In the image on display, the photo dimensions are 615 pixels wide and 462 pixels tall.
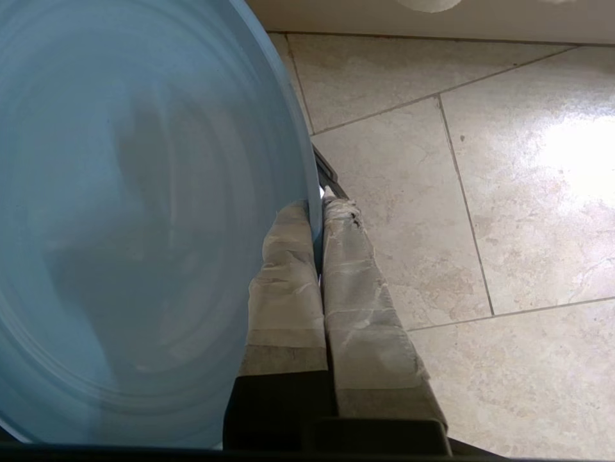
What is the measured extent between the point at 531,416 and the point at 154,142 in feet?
2.235

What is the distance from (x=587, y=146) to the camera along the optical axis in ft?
1.818

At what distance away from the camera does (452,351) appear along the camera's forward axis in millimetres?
637

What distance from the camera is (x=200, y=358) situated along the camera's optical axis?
6.72 inches

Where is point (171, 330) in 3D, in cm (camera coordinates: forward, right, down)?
(17.5, -5.9, 4.3)

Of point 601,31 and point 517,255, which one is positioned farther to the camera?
point 517,255

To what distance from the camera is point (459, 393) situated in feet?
2.116

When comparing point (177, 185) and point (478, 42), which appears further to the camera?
point (478, 42)

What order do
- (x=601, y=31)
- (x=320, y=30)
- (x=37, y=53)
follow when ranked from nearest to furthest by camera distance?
(x=37, y=53) < (x=601, y=31) < (x=320, y=30)

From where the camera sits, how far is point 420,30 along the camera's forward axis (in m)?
0.548

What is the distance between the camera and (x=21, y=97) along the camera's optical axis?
0.160m

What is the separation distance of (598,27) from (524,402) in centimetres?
50.0

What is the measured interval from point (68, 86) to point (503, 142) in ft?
1.823

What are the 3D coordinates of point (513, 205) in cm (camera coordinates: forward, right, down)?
(58.6, 28.3, -3.6)

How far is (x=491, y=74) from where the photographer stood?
1.860 feet

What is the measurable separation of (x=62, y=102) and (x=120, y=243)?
0.062 m

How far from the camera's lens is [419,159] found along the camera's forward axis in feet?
1.985

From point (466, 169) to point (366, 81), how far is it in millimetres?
188

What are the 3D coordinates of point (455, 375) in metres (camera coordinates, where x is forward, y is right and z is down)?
(0.641, 0.224, 0.219)

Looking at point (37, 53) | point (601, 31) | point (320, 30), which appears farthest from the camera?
point (320, 30)

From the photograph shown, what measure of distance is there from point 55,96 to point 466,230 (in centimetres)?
55.5

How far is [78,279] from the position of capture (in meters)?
0.178

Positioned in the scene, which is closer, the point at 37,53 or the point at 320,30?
the point at 37,53
